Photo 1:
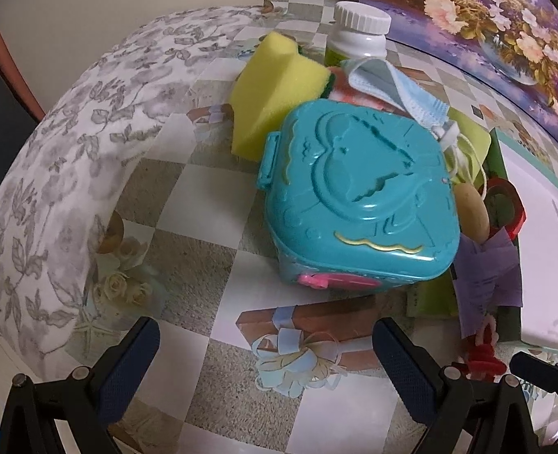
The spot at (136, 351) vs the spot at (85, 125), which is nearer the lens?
The spot at (136, 351) is the nearer one.
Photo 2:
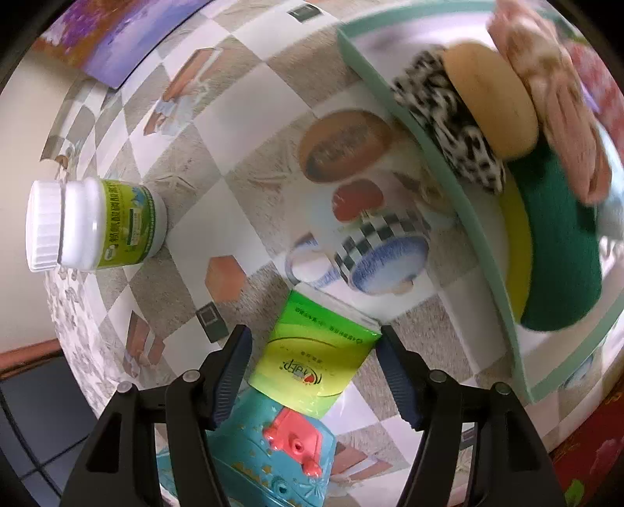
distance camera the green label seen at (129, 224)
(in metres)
The camera is 0.111 meters from the green label seen at (129, 224).
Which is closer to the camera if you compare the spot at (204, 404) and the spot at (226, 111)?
Closer: the spot at (204, 404)
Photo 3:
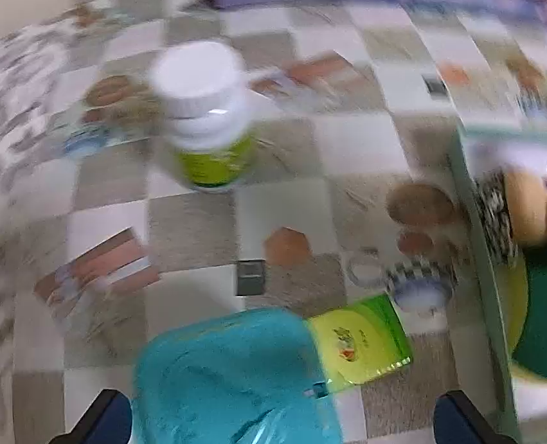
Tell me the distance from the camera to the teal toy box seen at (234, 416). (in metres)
Approximately 0.139 meters.
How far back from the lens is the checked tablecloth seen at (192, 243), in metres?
0.270 meters or so.
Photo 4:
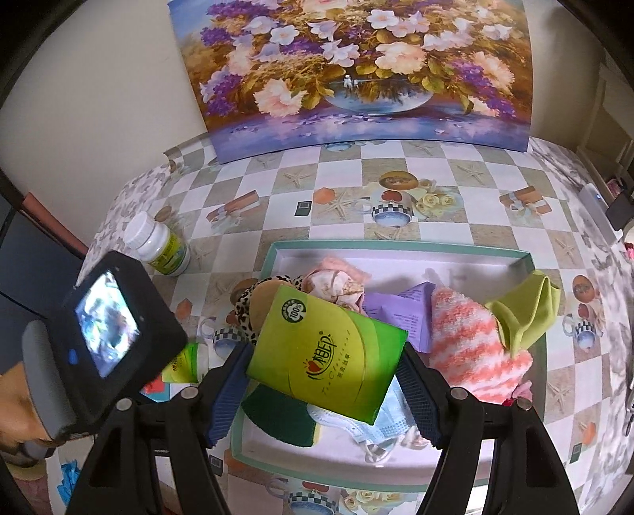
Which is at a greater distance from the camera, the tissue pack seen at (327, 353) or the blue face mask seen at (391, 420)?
The blue face mask is more distant.
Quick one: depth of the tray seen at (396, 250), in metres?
It's 0.244 meters away.
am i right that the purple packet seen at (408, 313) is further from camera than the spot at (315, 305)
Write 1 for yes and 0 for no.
1
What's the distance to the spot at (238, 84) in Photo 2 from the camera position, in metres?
The spot at (238, 84) in Photo 2 sits about 0.122 meters away.
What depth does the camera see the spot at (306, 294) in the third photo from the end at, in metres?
Maybe 0.109 meters.
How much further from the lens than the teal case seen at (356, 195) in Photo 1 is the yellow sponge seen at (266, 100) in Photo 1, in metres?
Approximately 0.039 meters.
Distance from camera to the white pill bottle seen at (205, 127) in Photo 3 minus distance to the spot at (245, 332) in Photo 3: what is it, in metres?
Roughly 0.064 meters farther from the camera.
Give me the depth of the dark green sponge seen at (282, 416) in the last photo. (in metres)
The dark green sponge seen at (282, 416) in the last photo sits about 0.183 meters away.
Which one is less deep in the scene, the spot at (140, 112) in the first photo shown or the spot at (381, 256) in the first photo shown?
Pretty sure it's the spot at (381, 256) in the first photo shown.
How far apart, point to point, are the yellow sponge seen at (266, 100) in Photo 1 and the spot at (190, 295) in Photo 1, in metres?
They're about 0.128 meters apart.
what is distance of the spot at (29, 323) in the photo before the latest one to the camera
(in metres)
Around 0.248 meters.
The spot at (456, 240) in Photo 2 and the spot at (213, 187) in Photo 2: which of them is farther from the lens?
The farther one is the spot at (213, 187) in Photo 2.
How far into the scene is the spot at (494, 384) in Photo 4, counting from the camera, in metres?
0.139 meters, roughly.
